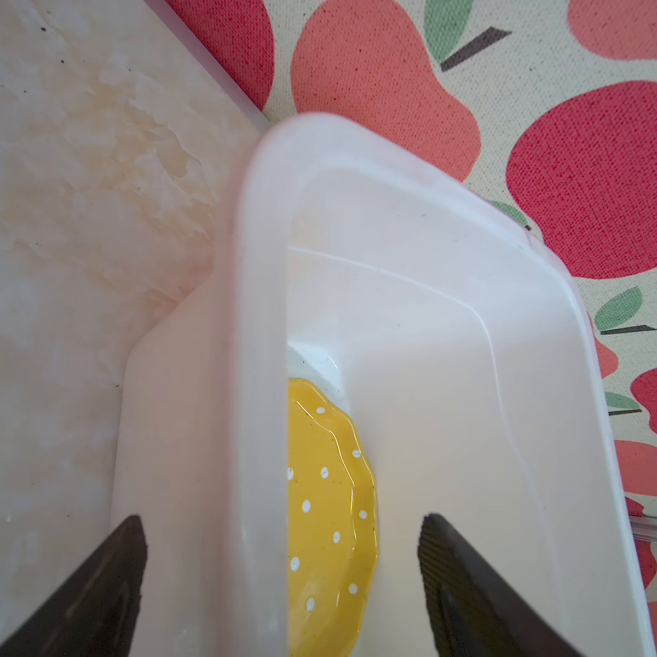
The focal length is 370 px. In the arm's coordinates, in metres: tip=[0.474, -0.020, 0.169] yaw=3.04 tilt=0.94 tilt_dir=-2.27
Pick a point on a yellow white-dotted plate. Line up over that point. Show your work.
Yellow white-dotted plate: at (331, 475)
Going straight down, the gripper lands at: (130, 477)
Offset right in the image: about 0.151 m
Offset up in the image: about -0.010 m
Image right, in the arm's axes = (cos(yaw), sin(yaw)) = (cos(3.04), sin(3.04)) = (-0.995, 0.101)
Image up, in the arm's axes = (-sin(yaw), cos(yaw)) = (-0.101, -0.995)
Move = offset right * image right + offset up * image up = 0.151 * (-0.995, 0.101) + (-0.010) * (-0.101, -0.995) = (-0.149, 0.025) m
Target = tip + move = (0.474, -0.020) + (-0.149, 0.025) = (0.325, 0.005) m
Length of the move = sqrt((-0.149)^2 + 0.025^2) = 0.151 m
Lined up before the move (within 0.02 m)? 0.151 >= 0.02, so no
